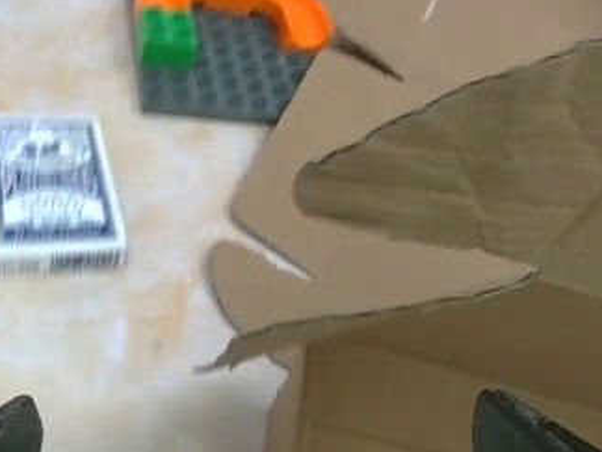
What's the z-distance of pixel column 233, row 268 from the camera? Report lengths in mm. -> Approx. 416 mm
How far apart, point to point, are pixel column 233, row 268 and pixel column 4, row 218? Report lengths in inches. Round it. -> Approx. 5 in
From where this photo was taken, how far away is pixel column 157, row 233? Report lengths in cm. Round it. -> Approx. 42 cm
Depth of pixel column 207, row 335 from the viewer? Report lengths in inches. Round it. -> Approx. 15 in
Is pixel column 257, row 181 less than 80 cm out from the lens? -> Yes
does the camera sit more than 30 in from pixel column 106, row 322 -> No
